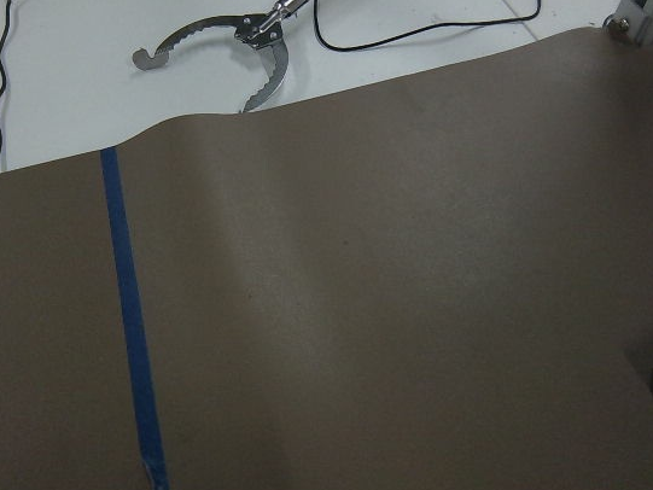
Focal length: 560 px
Need depth of pixel <235, 68> from the camera.
Answer: 21.7 inches
How far is pixel <458, 66> located from pixel <239, 56>?
Answer: 10.1 inches
Hey, which is nearer the camera, pixel <217, 304> or pixel <239, 56>?
Answer: pixel <217, 304>
is pixel <200, 36> further away than 45 inches from cam
Answer: nope
In this picture, how far from the camera is pixel <458, 66>?
Answer: 15.3 inches
Find the real distance, not the image one, between pixel <235, 68> and pixel <200, 36>.
Answer: 2.4 inches
Tell me the distance between pixel <217, 304> and pixel <362, 168>.
Answer: 4.8 inches
Give me the depth of pixel <362, 168>.
Answer: 13.5 inches
